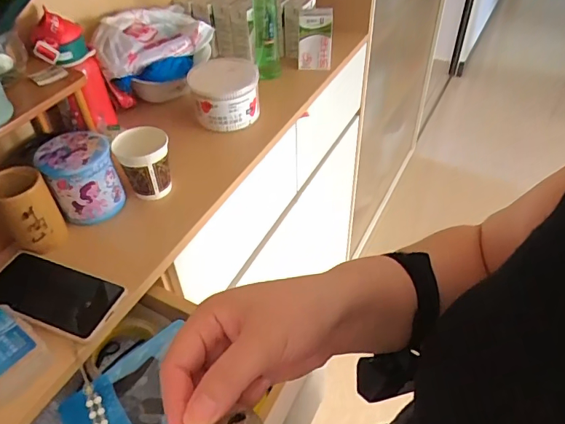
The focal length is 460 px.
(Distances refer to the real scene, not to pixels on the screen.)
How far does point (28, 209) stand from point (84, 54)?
0.968 ft

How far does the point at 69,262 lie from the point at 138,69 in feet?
1.109

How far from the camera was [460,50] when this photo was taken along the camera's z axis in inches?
99.46

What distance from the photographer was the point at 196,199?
73.9 cm

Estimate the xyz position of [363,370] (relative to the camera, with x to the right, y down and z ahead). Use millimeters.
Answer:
(68, 133, 385)

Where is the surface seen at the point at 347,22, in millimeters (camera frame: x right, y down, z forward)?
(128, -373, 895)

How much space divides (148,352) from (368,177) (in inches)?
51.45

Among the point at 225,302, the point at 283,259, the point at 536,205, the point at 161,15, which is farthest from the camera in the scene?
the point at 283,259

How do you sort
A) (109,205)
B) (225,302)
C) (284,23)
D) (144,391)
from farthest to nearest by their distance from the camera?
(284,23), (109,205), (144,391), (225,302)

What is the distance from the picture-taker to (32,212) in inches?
21.56

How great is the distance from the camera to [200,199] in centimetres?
74.7

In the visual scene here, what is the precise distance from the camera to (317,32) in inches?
33.33

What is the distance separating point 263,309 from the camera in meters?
0.297

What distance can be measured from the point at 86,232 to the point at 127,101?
26.2 centimetres

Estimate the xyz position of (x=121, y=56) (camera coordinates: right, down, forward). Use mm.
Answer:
(-252, -243, 717)

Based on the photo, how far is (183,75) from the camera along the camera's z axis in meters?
0.779

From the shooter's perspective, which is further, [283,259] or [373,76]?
[283,259]

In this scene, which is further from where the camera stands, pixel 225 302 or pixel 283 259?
pixel 283 259

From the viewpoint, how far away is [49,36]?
647 millimetres

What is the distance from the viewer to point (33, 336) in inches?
18.83

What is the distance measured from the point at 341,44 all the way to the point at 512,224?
0.603 metres

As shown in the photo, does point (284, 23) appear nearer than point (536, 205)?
No

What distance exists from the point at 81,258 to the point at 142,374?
0.198 meters
